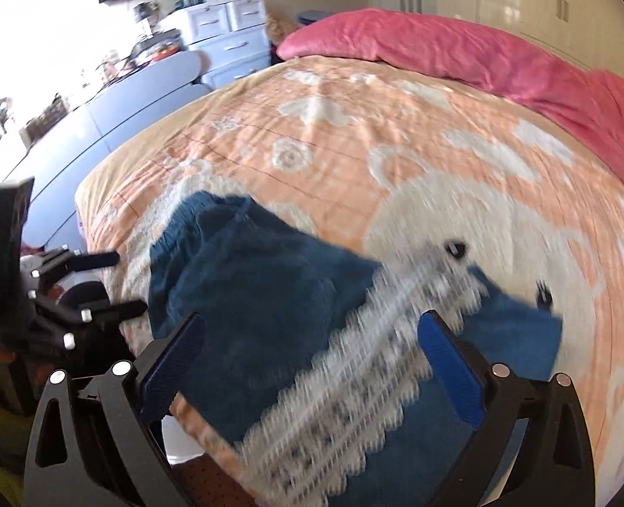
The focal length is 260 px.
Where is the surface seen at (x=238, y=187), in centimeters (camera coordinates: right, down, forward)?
(-9.1, -8.1, 31.1)

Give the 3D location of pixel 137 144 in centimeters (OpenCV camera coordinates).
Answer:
(-38.6, -23.7, 45.3)

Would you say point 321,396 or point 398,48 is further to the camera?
point 398,48

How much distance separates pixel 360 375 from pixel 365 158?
263mm

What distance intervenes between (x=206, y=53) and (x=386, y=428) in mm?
1551

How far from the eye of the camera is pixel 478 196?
27.0 centimetres

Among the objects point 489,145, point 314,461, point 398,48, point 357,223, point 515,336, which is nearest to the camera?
point 314,461

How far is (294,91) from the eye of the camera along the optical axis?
0.48 m

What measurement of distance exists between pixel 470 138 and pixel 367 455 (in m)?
0.44

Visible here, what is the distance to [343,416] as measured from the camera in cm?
14.3

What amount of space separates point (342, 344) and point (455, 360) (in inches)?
3.99

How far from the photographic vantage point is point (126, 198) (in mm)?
316

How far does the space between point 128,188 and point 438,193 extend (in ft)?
1.44

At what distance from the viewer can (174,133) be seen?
1.419 ft

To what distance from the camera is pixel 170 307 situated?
179 millimetres

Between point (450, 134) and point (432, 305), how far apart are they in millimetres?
326

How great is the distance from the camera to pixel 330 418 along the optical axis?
0.14 m

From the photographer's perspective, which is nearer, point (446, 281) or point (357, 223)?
point (446, 281)

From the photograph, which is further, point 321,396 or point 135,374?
point 321,396

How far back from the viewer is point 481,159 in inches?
12.23

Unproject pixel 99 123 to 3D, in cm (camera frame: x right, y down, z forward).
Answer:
(-91.3, -54.7, 74.6)

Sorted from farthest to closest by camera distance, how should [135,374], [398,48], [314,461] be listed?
1. [398,48]
2. [314,461]
3. [135,374]

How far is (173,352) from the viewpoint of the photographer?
0.260 ft
